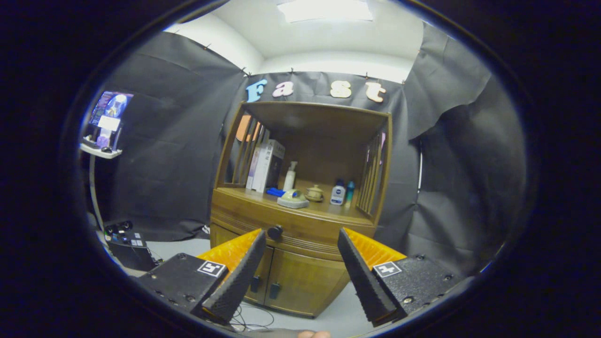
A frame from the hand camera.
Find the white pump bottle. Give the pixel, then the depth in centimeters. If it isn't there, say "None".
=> 290,175, 73.9 centimetres
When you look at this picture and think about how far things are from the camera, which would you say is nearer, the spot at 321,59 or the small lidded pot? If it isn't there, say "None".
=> The small lidded pot, I think.
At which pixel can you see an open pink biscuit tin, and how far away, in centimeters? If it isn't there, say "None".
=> None
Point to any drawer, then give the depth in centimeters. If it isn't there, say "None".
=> 286,225, 40.1 centimetres
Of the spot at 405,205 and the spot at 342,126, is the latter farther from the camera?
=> no
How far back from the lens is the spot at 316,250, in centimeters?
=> Looks like 37.1 centimetres.
